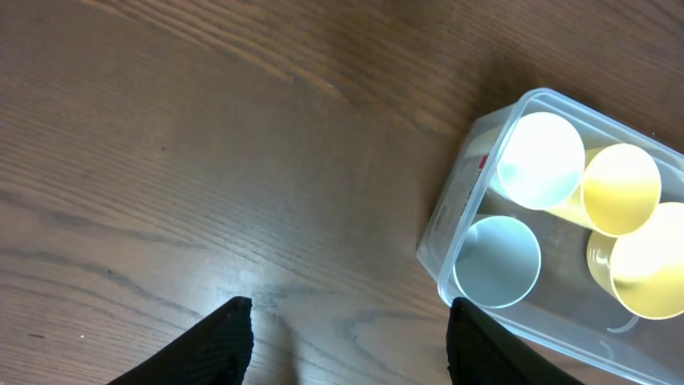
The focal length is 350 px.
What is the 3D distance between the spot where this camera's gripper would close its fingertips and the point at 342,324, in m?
0.29

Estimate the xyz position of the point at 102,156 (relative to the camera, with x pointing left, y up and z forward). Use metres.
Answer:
(0.228, 0.034, 0.323)

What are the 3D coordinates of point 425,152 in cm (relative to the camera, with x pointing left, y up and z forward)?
(-8.4, 4.2, 35.7)

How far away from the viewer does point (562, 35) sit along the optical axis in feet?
1.18

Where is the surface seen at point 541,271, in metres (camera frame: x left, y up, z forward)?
(-0.219, -0.086, 0.383)

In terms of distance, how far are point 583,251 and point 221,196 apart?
395mm

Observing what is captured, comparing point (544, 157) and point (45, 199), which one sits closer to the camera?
point (544, 157)

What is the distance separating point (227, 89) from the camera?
0.33 meters

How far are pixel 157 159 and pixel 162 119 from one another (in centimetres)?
3.9

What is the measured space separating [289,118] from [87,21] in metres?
0.20

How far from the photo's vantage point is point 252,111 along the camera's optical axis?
33.4 cm

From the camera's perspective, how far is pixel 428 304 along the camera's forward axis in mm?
374

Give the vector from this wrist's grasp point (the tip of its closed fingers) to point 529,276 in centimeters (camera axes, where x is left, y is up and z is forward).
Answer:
(-15.6, -3.6, 19.4)

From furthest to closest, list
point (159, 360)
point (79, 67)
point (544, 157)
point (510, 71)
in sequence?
point (510, 71), point (79, 67), point (544, 157), point (159, 360)

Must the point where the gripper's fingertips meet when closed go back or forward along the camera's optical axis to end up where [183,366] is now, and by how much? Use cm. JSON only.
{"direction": "back", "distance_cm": 3.6}

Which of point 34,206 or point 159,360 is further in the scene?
point 34,206

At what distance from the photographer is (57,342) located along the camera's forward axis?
335mm

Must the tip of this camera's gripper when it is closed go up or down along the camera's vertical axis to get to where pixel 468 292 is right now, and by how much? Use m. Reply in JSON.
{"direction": "down", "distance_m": 0.048}

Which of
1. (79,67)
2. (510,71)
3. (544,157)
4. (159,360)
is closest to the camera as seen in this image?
(159,360)

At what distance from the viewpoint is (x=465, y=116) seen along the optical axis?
14.09 inches

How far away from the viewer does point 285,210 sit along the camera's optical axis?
34.7 centimetres

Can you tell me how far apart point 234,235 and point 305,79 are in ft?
0.55

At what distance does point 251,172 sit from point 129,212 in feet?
0.40

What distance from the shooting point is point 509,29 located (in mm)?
354

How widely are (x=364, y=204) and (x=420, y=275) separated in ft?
0.32

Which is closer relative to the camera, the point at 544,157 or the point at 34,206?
the point at 544,157

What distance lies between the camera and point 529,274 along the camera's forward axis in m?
0.29
